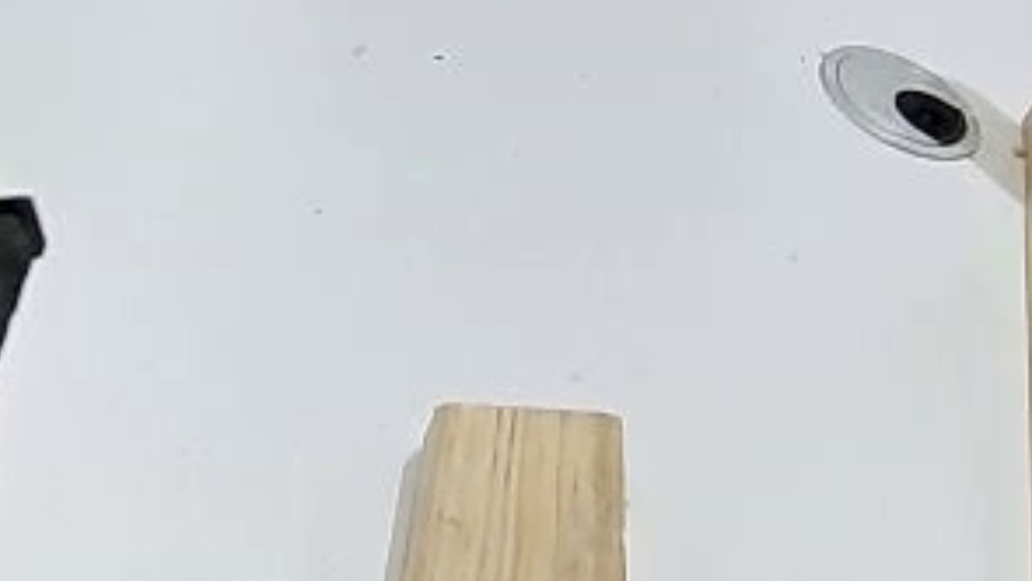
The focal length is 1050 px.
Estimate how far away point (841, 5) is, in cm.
41.9
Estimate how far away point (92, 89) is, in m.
0.25
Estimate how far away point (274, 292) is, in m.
0.23
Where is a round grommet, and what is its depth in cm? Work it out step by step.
Location: (890, 96)
Edges: (821, 63), (977, 141)
Apparent span = √((977 - 821)² + (141 - 63)²) = 174 px
Real span ≈ 6.2 cm
Distance = focal length × real span / apparent span = 1050 × 6.2 / 174 = 37.4 cm
